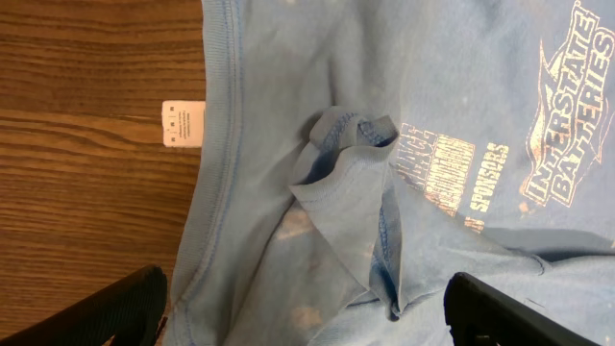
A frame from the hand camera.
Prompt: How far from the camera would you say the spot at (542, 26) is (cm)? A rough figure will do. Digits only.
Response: 18

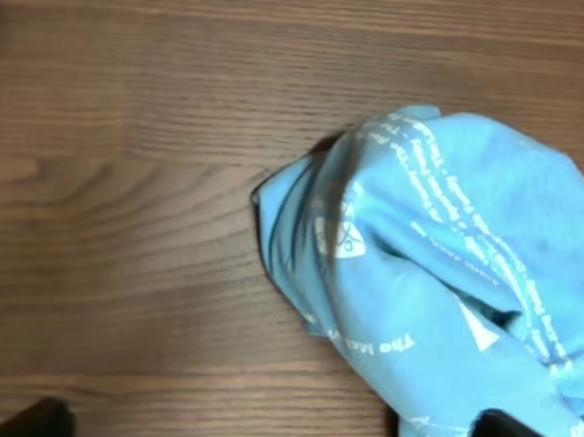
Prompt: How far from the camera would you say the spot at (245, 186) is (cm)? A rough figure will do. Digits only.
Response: 33

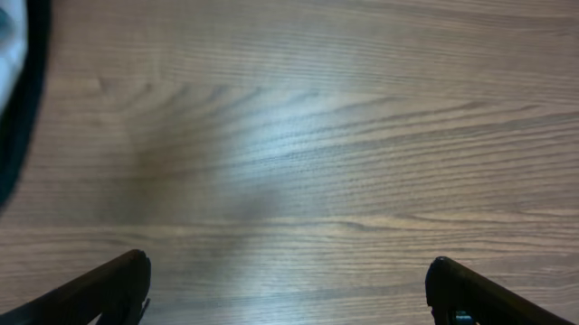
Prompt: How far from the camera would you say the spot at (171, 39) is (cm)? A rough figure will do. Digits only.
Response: 25

